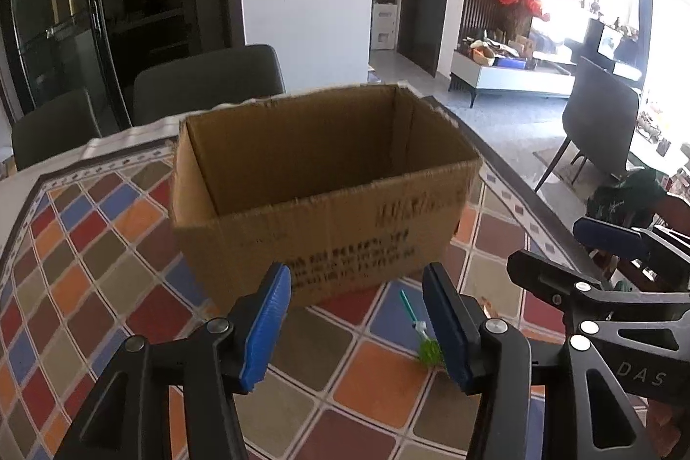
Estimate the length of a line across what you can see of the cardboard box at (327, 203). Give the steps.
Real span ≈ 19.6 cm
Edge pixels: (308, 94), (344, 292)
Span in the image = √((344 - 308)² + (292 - 94)²) = 201 px
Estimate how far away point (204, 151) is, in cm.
27.5
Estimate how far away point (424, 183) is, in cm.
20.5
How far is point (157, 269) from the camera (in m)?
0.29
